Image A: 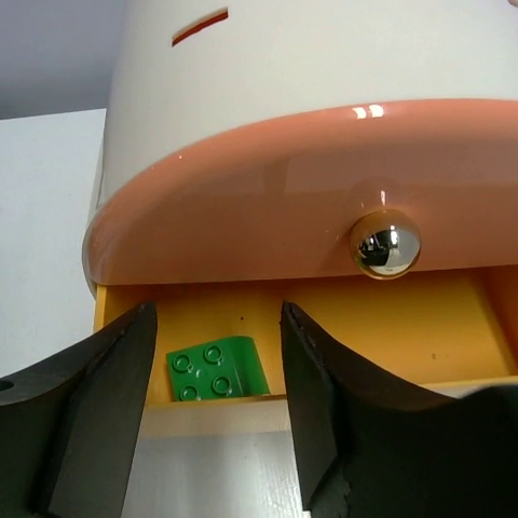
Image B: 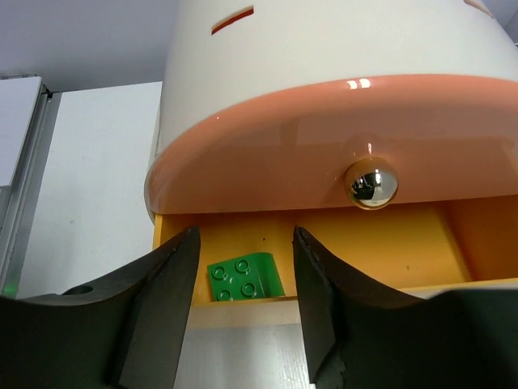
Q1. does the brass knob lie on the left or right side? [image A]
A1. right

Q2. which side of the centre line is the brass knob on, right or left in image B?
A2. right

